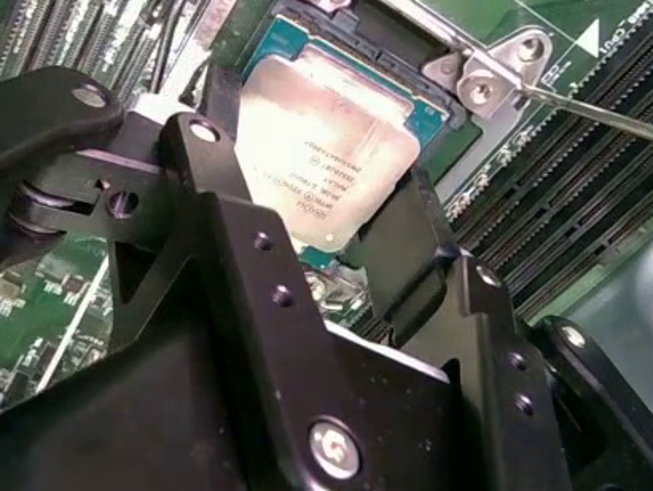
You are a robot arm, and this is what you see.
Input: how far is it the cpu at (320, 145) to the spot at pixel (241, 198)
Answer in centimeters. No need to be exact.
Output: 5 centimeters.
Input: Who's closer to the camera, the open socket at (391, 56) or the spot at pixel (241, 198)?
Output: The spot at pixel (241, 198).
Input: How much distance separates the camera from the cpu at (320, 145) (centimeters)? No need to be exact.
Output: 15 centimeters.
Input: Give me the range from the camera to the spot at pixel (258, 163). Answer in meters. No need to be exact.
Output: 0.15 meters.
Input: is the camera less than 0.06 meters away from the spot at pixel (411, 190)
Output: Nope.
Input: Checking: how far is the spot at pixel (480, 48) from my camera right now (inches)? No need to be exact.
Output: 6 inches.
